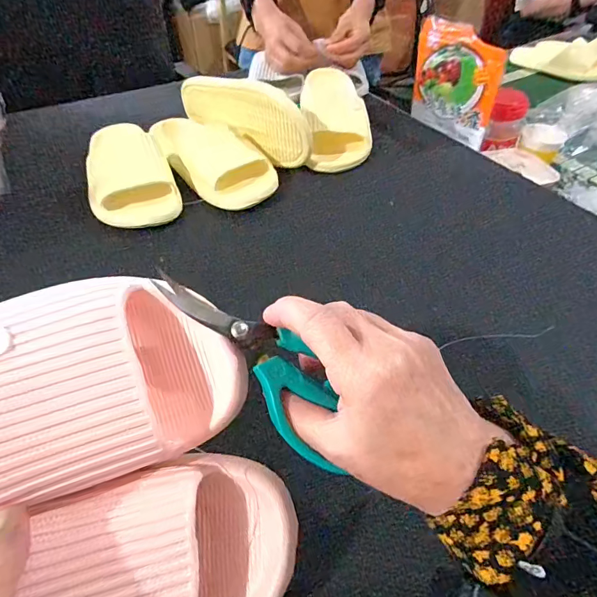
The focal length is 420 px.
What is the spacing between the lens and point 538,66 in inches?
45.35

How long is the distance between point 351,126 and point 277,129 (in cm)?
11.4

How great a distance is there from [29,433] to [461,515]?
0.195 metres

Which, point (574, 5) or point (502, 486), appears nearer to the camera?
point (502, 486)

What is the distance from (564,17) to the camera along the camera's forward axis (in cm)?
155.0

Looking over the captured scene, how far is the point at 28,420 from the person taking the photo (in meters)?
0.178

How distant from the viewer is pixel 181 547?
0.200m

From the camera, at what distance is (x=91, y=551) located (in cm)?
18.5

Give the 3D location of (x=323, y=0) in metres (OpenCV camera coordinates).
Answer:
(0.053, -0.625, 0.880)

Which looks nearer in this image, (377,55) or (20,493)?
(20,493)

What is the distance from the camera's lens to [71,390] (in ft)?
0.621

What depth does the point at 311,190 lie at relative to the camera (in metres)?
0.586

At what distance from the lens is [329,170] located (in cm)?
58.6

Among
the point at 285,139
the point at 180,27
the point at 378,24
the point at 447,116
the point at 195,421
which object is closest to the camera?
the point at 195,421

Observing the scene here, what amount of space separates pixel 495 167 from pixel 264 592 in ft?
1.932

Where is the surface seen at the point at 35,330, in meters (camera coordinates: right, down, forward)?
(-0.122, 0.015, 0.194)

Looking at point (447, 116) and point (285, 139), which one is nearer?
point (285, 139)

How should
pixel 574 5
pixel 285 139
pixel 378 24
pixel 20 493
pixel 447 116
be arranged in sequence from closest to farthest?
pixel 20 493, pixel 285 139, pixel 447 116, pixel 378 24, pixel 574 5

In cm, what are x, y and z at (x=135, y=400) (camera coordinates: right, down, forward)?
(-7.7, 4.8, 19.7)

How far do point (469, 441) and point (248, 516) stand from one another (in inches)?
4.93

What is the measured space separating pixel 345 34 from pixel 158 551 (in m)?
0.803

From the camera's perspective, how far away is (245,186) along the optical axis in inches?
20.91

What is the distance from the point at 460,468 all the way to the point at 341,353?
0.252 feet
